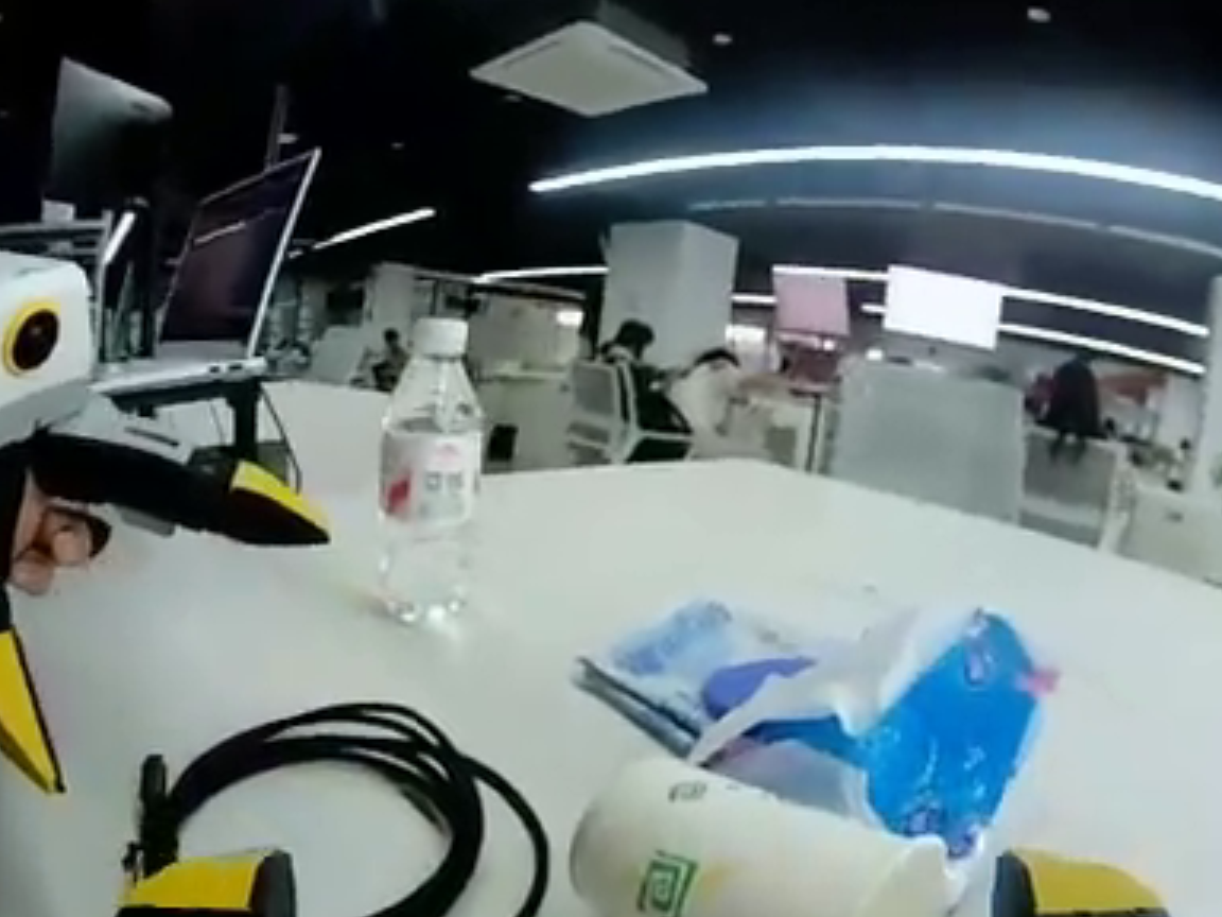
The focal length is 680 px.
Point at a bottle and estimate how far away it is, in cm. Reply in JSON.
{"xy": [431, 453], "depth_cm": 35.4}
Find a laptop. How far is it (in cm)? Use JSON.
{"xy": [211, 319], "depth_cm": 65.3}
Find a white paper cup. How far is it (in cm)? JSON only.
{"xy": [784, 915], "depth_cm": 12.5}
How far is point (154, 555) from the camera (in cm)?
43.8
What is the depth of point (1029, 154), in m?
3.113
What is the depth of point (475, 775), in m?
0.250
